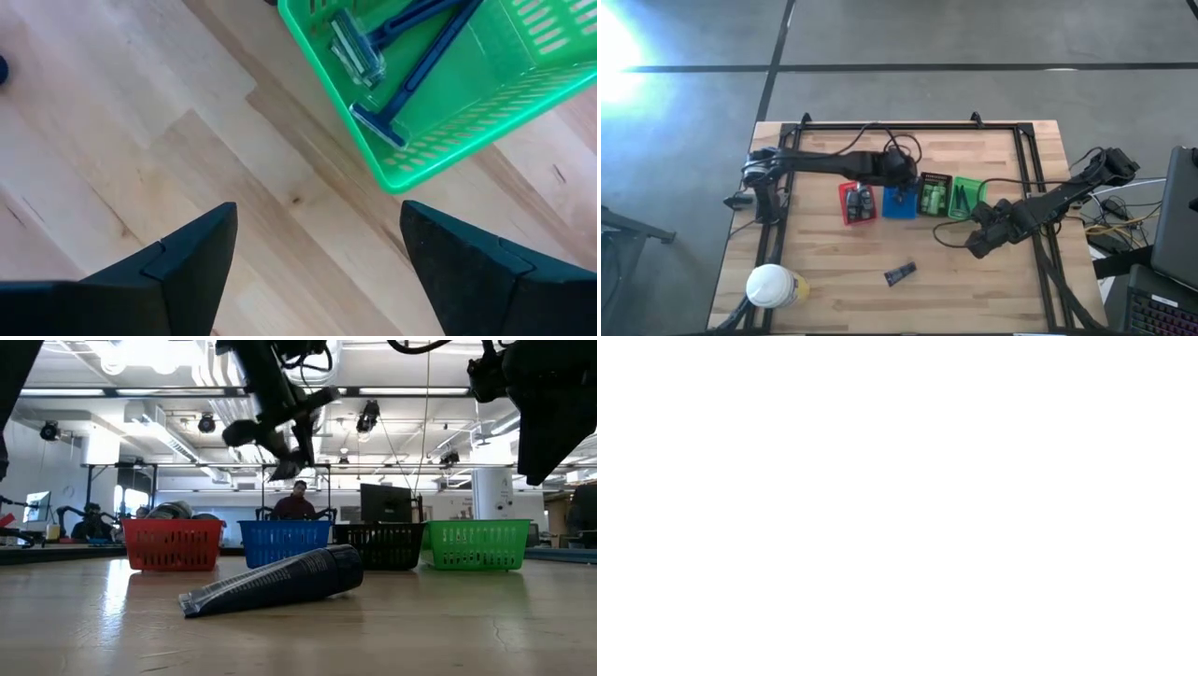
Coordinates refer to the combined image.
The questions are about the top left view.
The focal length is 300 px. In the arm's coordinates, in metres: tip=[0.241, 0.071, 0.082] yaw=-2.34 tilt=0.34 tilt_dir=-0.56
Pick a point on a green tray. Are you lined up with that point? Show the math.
Green tray: pixel (448, 112)
Where the gripper would land: (325, 192)
Gap right in the image ≈ 0.081 m
Gap up in the image ≈ 0.055 m
Image right, in the arm's axes = (cos(yaw), sin(yaw)) = (cos(-2.34), sin(-2.34)) = (-0.696, -0.718)
Image up, in the arm's axes = (-sin(yaw), cos(yaw)) = (0.718, -0.696)
Move = gap right × image right + gap up × image up = 0.081 × (-0.696, -0.718) + 0.055 × (0.718, -0.696) = (-0.017, -0.096) m
Target = tip + move = (0.241, 0.071) + (-0.017, -0.096) = (0.224, -0.025) m
Distance to move = √((-0.017)² + (-0.096)²) = 0.097 m
Lined up (within 0.02 m)? 0.097 ≥ 0.02, so no
